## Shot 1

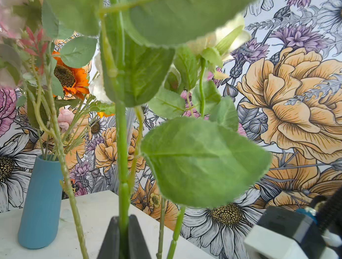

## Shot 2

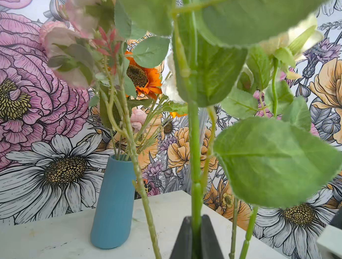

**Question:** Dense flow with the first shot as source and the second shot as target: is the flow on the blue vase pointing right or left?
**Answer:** Right

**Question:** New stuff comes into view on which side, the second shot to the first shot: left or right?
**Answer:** Right

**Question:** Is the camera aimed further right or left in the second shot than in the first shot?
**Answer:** Left

